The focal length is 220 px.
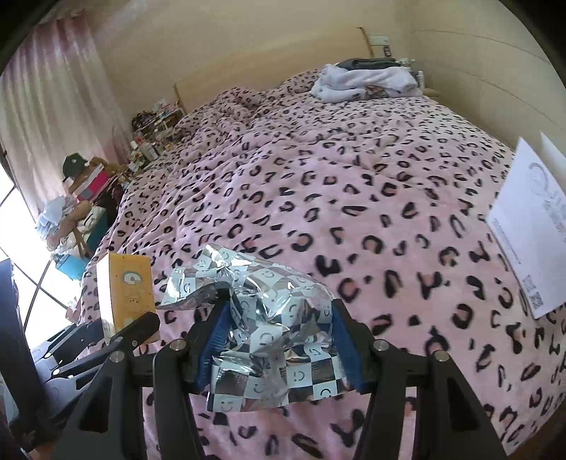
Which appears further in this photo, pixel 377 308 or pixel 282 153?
pixel 282 153

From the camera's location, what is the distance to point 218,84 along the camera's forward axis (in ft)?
4.510

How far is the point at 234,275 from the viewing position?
0.114 metres

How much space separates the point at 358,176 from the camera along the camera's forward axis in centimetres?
39.4

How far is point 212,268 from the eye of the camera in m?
0.122

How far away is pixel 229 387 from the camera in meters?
0.082

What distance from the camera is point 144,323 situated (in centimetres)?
14.5

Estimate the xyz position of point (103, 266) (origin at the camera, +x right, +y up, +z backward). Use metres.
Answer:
(-0.156, -0.021, -0.146)

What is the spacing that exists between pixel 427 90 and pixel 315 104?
1.148 meters

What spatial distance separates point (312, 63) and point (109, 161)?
1830mm

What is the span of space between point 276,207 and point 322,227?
118 mm

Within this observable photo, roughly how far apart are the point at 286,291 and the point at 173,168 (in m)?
0.940

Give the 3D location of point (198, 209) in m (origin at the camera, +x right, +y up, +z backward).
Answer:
(-0.206, 0.087, -0.527)

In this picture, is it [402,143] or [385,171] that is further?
[402,143]

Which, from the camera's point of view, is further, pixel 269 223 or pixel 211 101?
pixel 211 101

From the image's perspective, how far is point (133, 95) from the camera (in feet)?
4.432

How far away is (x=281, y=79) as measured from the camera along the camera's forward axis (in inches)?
53.21

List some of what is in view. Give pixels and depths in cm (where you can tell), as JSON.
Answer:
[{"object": "crumpled silver checkered bag", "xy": [272, 318], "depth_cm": 9.5}, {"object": "white paper", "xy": [527, 226]}]
